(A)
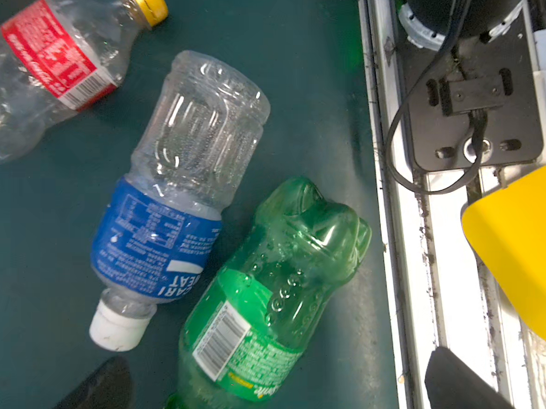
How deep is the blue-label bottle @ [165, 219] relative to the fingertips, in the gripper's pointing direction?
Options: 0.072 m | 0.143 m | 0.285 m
0.072 m
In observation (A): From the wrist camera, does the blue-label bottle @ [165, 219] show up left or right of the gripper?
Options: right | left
left
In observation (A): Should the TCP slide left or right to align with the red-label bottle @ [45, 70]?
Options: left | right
left
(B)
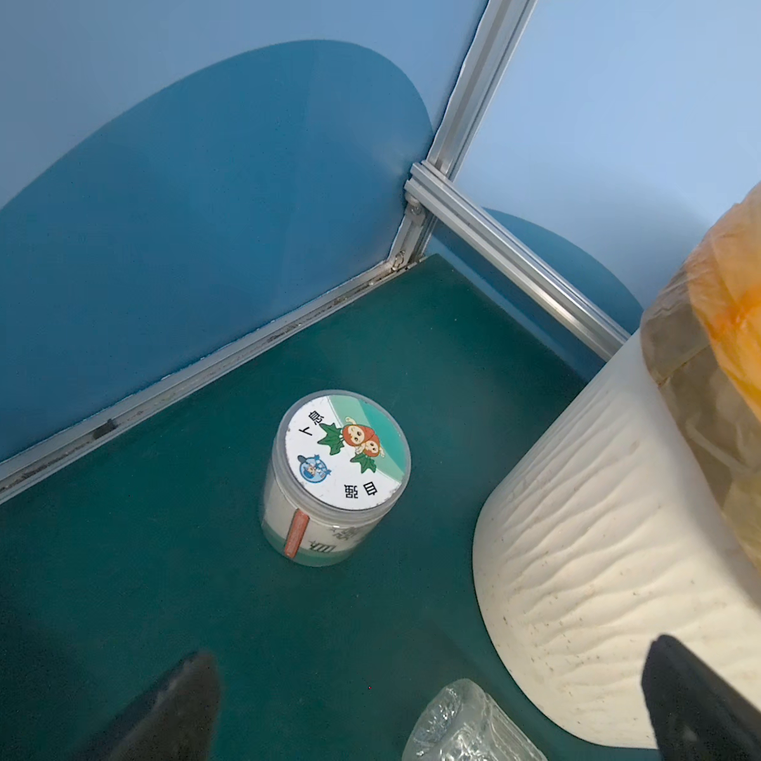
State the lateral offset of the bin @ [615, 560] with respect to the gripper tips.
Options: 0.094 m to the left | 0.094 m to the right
0.094 m to the right
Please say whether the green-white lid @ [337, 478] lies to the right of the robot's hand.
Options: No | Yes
No
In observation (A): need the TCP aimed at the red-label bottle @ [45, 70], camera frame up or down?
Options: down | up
up
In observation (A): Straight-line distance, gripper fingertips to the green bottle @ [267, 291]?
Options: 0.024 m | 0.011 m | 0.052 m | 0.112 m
0.052 m
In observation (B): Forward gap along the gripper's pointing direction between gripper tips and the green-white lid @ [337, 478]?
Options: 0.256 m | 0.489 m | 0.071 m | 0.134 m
0.134 m
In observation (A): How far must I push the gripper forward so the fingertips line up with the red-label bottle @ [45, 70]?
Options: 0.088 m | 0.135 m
0.135 m
